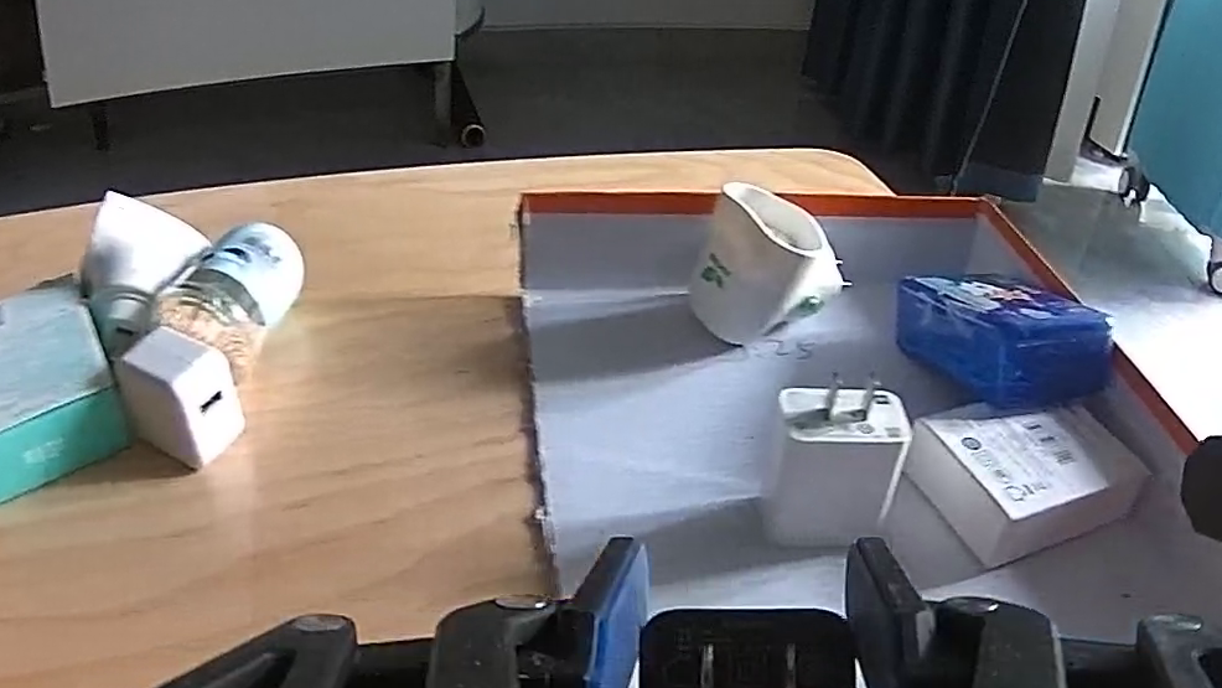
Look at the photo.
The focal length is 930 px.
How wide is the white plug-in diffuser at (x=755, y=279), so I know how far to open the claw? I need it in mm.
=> 55 millimeters
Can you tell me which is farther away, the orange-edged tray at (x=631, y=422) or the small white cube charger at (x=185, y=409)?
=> The more distant is the orange-edged tray.
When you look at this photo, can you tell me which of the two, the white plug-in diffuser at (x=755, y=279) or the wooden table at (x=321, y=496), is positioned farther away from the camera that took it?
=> The white plug-in diffuser sits farther back.
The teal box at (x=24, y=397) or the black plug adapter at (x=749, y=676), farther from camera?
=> The teal box is more distant.
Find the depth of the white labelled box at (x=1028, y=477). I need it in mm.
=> It's about 293 millimeters away.
